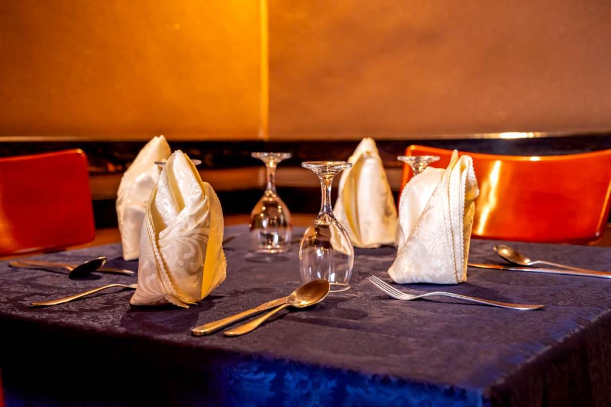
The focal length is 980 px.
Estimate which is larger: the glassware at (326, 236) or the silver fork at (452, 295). The silver fork.
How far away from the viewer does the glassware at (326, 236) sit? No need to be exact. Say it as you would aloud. One hundred eleven centimetres.
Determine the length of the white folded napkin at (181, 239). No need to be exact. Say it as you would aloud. Sixteen centimetres.
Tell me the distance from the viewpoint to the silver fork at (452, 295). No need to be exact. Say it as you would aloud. One hundred three centimetres.
